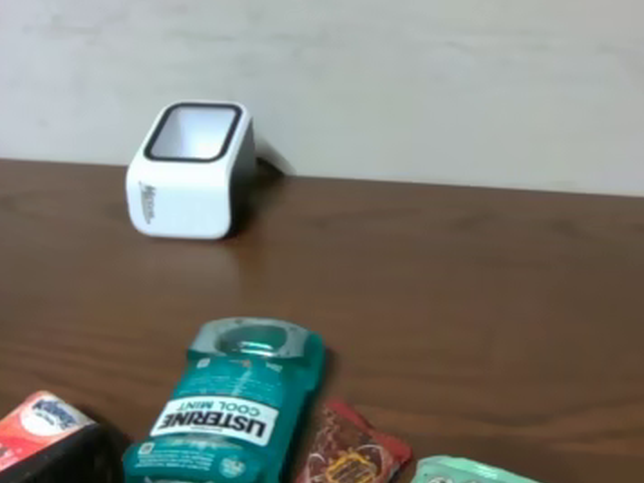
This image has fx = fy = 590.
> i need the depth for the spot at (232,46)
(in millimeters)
Looks like 590 mm.
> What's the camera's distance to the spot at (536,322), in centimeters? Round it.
39 cm or so.
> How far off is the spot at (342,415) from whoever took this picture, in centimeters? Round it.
Roughly 30 cm.
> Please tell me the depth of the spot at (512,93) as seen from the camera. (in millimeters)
Roughly 542 mm from the viewpoint.
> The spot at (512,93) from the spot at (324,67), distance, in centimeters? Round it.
I'd say 18 cm.
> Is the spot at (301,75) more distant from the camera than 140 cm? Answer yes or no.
no
